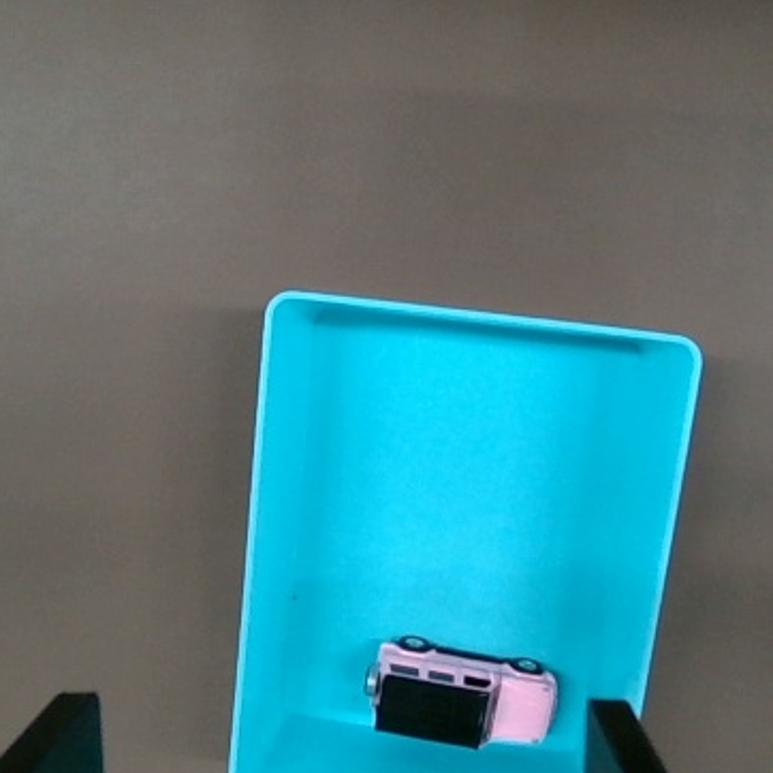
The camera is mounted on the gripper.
What width must the gripper clear to close on the pink jeep toy (centimeters)? Format: JSON
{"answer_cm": 6.0}
The length of the pink jeep toy is what (centimeters)? Format: JSON
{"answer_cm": 12.5}
